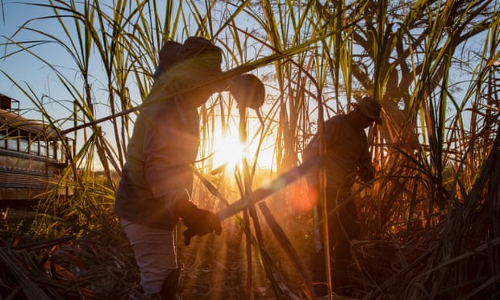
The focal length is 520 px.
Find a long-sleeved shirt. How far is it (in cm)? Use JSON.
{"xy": [158, 164], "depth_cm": 210.1}
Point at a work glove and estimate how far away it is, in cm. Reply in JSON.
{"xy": [197, 220], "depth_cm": 188.2}
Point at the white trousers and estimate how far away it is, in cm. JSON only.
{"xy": [152, 253], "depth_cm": 232.0}
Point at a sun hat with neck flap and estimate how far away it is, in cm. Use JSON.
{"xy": [211, 64], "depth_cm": 214.1}
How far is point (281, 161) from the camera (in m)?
3.049
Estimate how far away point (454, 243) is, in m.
1.640
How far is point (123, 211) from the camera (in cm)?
235.0
